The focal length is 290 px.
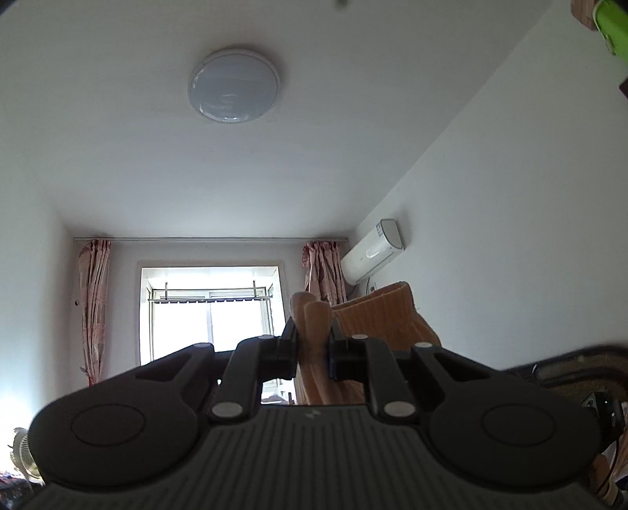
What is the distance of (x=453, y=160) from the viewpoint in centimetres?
173.3

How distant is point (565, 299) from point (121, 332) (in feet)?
10.79

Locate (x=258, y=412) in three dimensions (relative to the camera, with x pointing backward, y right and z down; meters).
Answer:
(-0.061, -0.014, 0.037)

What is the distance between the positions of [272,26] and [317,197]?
1521 mm

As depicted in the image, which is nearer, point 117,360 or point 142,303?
point 117,360

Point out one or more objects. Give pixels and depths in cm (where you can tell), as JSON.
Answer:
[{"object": "thin peach garment", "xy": [314, 320], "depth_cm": 11.7}, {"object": "dark headboard", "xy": [569, 365]}, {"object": "bright window", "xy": [210, 314]}, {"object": "round lamp", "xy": [234, 86], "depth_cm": 131.2}, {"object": "air conditioner", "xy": [373, 251], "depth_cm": 244.9}]

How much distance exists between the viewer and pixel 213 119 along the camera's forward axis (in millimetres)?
1506

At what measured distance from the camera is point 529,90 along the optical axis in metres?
1.09

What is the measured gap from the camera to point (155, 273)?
2.72 meters

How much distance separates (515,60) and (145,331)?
3715 millimetres

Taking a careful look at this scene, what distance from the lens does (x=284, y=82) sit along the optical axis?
54.12 inches

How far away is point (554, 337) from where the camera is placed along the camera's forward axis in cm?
107.7

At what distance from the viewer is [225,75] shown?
123.4 cm

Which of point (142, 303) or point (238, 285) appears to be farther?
point (238, 285)

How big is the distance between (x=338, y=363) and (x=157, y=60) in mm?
1621

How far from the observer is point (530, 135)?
45.99 inches

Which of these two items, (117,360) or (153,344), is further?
(153,344)

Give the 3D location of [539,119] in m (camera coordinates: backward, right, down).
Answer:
(-1.085, 1.188, -0.725)
